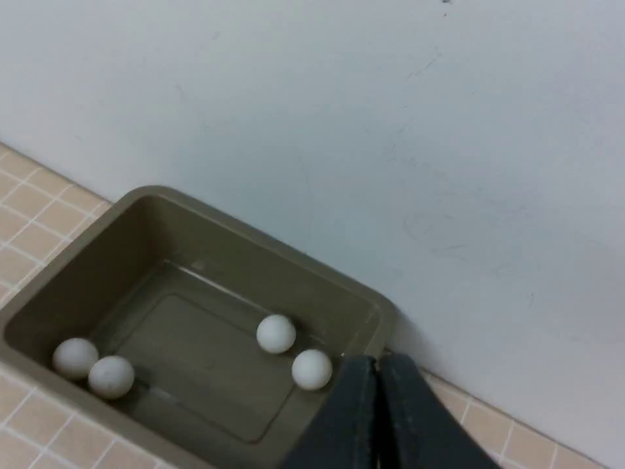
closer to camera (the spot at pixel column 326, row 185 vs the spot at pixel column 383, row 88) - the spot at pixel column 383, row 88
depth reading for the spot at pixel column 101, row 79 - 55.1 cm
the spot at pixel column 338, row 116 observed depth - 42.1 cm
viewer distance to the spot at pixel column 559, row 438 - 57.8 cm
Euclidean the spot at pixel column 383, row 88–the spot at pixel column 326, row 185 - 12.3 cm
the spot at pixel column 283, row 135 z-depth - 46.9 cm
the spot at pixel column 288, row 168 depth estimate - 49.8 cm
